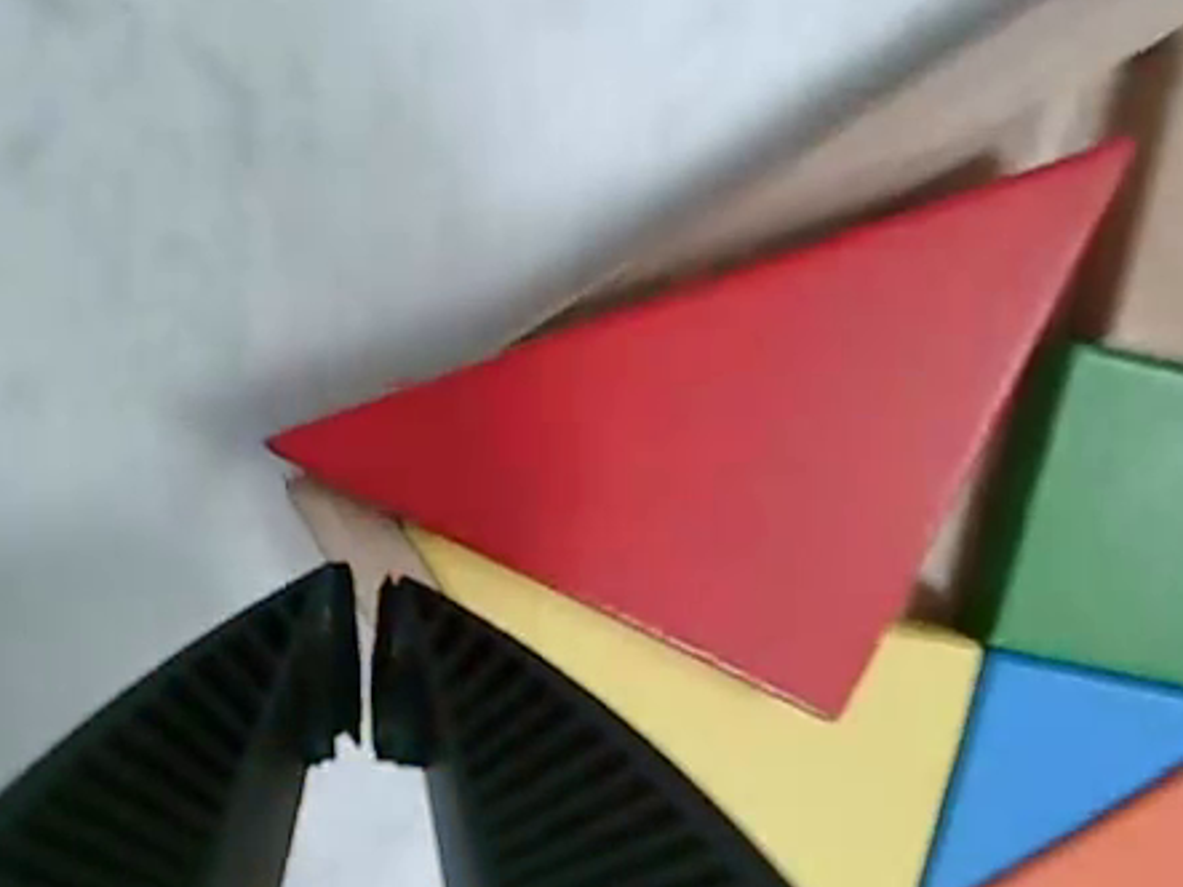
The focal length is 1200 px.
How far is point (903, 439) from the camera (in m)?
0.144
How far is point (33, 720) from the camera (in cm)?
14.5
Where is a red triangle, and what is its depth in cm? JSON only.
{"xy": [735, 460], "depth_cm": 14.5}
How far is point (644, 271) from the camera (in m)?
0.143
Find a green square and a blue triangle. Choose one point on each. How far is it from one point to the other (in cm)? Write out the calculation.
Green square: pixel (1136, 527), depth ≈ 14.8 cm
Blue triangle: pixel (1082, 754), depth ≈ 15.3 cm
Offset across the image ≈ 2.9 cm
Depth offset = 15.3 − 14.8 = 0.5 cm
Straight-line distance = √(offset across the image² + depth offset²) = √(2.9² + 0.5²) = 2.9 cm
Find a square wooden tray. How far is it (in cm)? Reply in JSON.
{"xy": [949, 113], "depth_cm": 13.9}
